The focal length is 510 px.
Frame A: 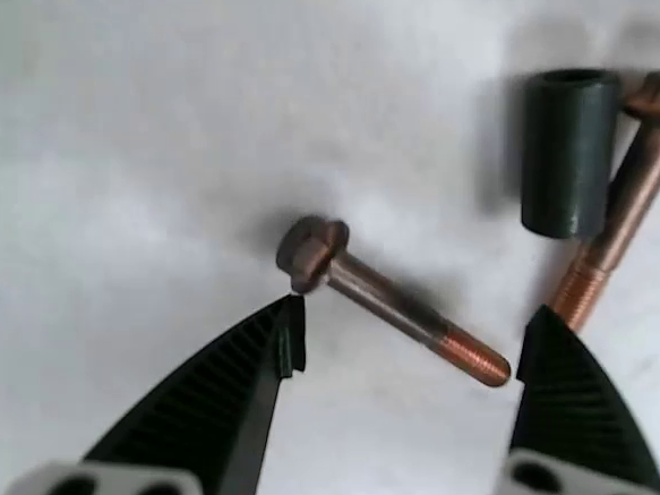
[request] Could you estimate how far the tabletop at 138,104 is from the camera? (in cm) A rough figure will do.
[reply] 12 centimeters.
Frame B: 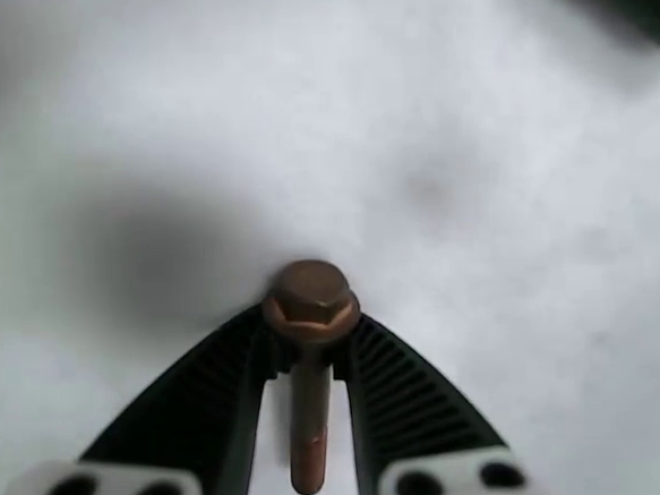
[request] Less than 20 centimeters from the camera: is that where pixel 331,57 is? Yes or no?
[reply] Yes.
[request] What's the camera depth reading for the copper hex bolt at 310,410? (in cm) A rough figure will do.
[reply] 13 centimeters.
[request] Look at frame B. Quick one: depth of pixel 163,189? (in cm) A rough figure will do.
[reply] 11 centimeters.
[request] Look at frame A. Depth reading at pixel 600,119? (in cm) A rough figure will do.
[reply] 11 centimeters.
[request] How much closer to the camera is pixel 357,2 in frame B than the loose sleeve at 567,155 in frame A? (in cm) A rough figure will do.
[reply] 2 centimeters.
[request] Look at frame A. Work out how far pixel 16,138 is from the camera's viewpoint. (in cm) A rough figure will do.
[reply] 13 centimeters.
